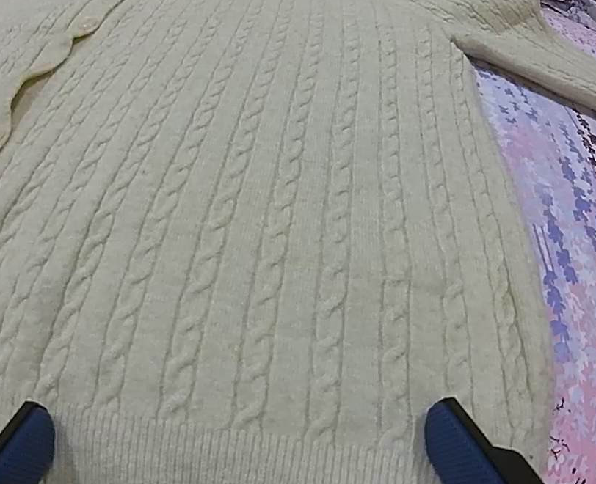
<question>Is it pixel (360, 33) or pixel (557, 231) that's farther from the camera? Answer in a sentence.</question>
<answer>Of pixel (360, 33) and pixel (557, 231), the more distant from the viewpoint is pixel (360, 33).</answer>
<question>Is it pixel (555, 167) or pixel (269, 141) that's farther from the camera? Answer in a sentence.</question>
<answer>Of pixel (555, 167) and pixel (269, 141), the more distant from the viewpoint is pixel (555, 167).</answer>
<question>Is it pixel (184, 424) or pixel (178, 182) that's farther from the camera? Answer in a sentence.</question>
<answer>Of pixel (184, 424) and pixel (178, 182), the more distant from the viewpoint is pixel (178, 182).</answer>
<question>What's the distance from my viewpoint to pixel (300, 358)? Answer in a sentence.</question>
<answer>From where the picture was taken, pixel (300, 358) is about 0.113 m away.</answer>
